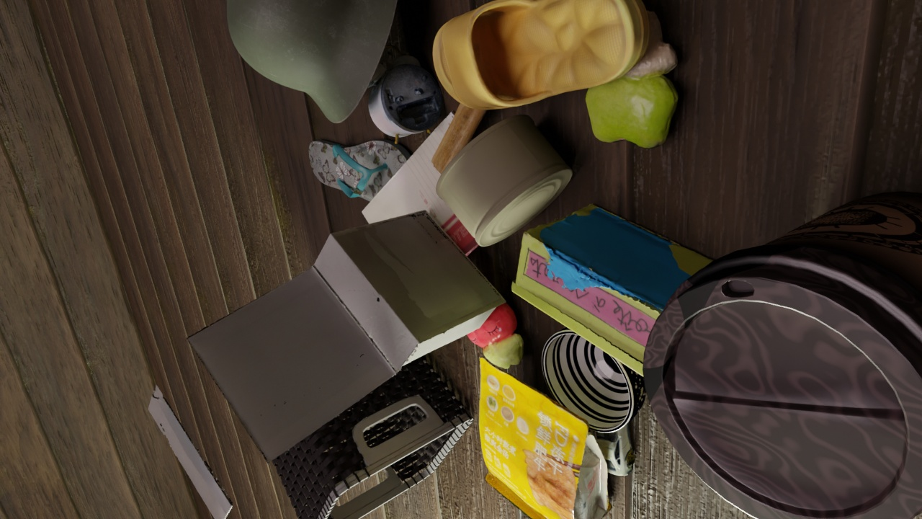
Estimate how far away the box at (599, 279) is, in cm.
62.0
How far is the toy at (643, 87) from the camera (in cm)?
59.3
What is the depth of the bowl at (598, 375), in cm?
72.5
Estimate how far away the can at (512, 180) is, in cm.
69.7
